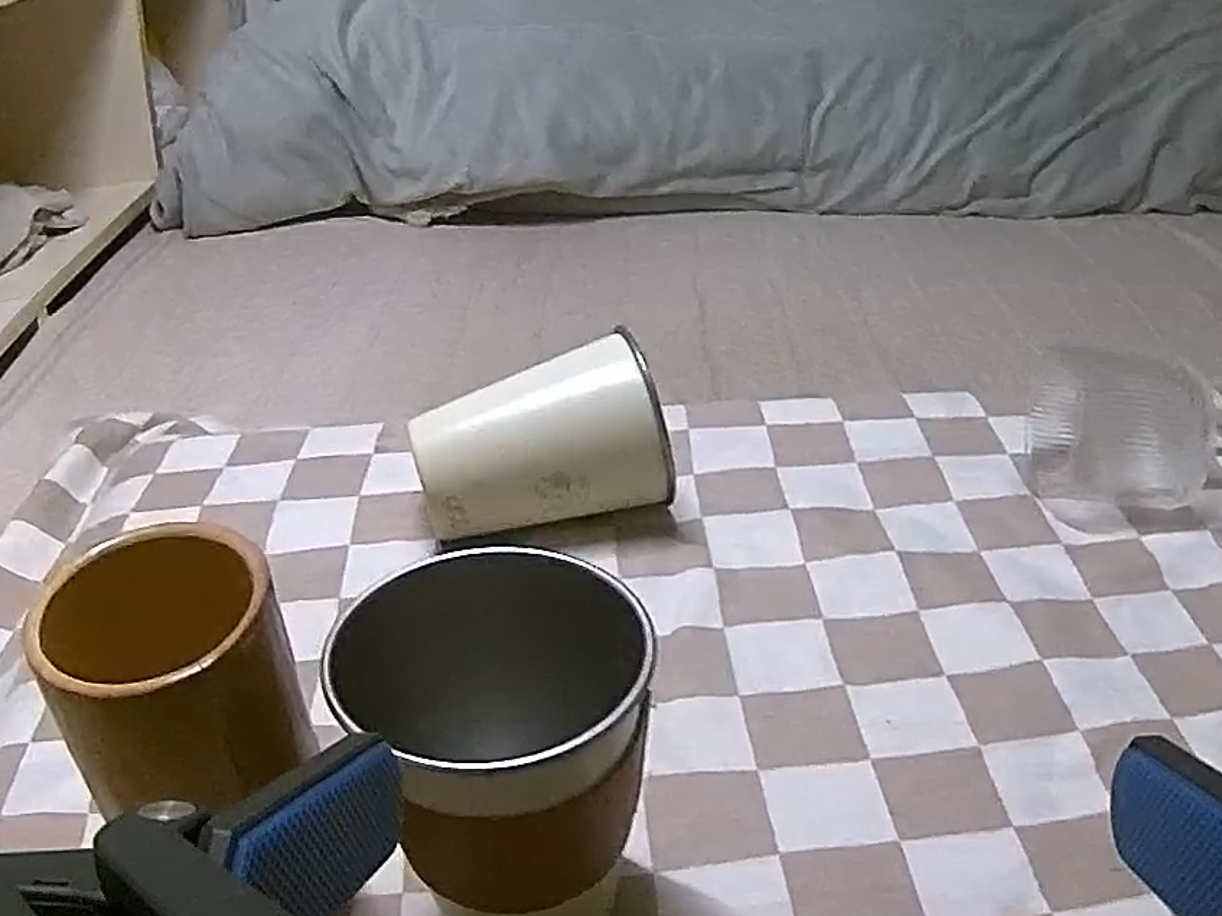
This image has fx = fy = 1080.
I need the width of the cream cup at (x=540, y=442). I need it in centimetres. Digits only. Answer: 6.8
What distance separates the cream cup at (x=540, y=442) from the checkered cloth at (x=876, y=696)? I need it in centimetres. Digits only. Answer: 17.3
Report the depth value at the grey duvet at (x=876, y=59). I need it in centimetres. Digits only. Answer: 107.8
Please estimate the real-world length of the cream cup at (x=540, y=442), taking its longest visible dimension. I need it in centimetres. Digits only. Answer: 10.6
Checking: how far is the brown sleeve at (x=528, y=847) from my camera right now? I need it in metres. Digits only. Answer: 0.252
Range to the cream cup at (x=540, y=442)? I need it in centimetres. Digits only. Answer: 44.3
